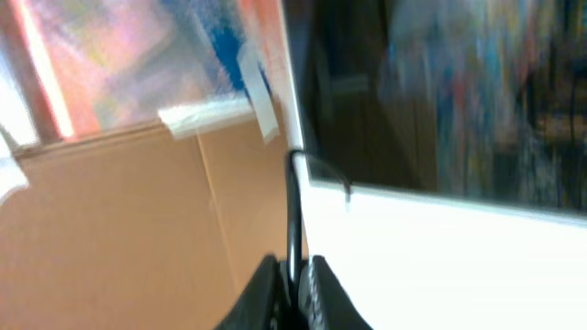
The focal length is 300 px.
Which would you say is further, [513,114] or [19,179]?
[513,114]

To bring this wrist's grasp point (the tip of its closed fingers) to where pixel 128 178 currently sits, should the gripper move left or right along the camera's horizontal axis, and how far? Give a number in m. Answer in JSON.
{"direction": "left", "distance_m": 0.273}

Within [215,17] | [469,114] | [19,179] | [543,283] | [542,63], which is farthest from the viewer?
[215,17]

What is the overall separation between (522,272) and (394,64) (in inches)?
17.56

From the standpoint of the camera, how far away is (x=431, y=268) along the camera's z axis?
57.0 centimetres

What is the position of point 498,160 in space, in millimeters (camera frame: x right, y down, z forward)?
(367, -8, 534)

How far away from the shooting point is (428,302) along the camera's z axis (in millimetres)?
592

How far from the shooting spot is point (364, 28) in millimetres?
668

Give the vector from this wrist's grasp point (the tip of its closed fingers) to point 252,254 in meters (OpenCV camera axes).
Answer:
(-0.095, 0.166, 0.573)

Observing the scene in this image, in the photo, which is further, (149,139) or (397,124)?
(397,124)

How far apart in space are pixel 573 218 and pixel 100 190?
0.698m

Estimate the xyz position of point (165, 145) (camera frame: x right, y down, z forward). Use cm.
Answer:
(-22.9, -3.5, 52.3)

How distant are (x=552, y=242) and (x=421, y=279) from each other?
0.777 ft

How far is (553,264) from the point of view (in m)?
0.426

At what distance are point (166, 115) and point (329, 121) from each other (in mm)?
416

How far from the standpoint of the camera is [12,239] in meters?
0.395

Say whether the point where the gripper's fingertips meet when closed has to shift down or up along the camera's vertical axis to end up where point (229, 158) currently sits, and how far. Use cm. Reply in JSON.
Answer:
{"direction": "up", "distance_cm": 4.9}

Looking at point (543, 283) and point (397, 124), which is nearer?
point (543, 283)

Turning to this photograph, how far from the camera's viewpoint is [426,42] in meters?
0.582

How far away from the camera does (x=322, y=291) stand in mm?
69

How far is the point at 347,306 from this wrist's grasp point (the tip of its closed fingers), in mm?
34

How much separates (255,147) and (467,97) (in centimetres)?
42.9

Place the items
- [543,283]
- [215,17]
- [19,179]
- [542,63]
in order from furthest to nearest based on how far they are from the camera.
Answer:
[215,17], [542,63], [543,283], [19,179]

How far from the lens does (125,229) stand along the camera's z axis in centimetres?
48.6

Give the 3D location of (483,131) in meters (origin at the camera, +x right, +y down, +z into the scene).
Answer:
(0.346, -0.062, 0.543)

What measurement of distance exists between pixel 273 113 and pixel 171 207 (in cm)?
30.1

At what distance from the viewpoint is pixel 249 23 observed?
660mm
